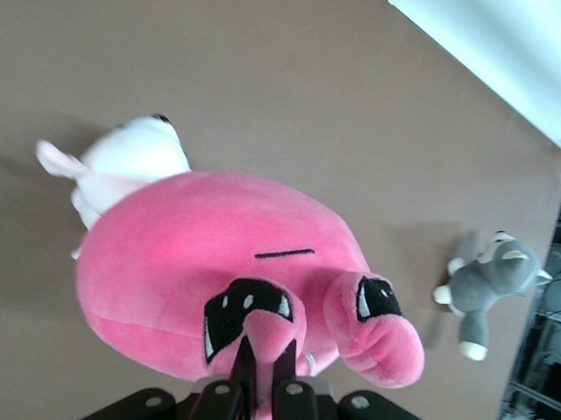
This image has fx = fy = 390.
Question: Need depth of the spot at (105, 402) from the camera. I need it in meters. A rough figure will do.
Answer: 0.52 m

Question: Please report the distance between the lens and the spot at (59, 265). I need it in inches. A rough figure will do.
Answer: 19 in

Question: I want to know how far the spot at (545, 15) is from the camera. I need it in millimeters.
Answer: 920 mm

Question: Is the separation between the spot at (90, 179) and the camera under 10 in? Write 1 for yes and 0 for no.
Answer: 0

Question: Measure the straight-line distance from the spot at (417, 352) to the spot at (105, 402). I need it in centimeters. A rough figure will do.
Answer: 50 cm

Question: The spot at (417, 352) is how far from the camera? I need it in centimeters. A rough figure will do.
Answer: 17 cm

